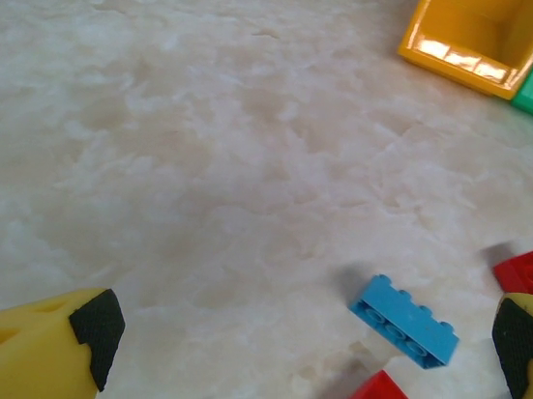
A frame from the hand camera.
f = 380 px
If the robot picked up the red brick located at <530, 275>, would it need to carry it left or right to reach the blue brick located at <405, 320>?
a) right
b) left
b)
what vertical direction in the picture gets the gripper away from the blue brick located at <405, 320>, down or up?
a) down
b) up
b)
